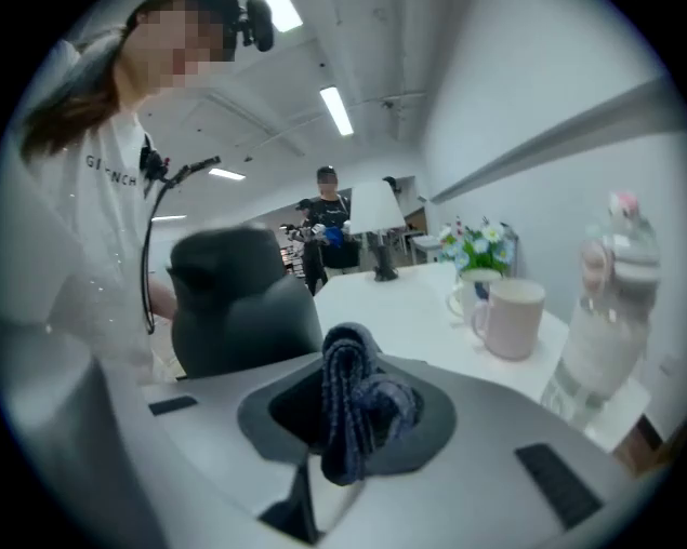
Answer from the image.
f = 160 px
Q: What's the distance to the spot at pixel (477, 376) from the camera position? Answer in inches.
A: I'd say 6.1 inches.
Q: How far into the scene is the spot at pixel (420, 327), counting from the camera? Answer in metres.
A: 0.289 metres.
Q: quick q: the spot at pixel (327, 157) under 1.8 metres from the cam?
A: No
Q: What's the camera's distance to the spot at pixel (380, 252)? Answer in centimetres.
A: Its depth is about 63.1 centimetres.
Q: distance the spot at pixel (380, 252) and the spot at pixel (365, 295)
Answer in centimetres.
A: It comes to 20.8 centimetres.
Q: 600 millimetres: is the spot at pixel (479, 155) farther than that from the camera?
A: Yes
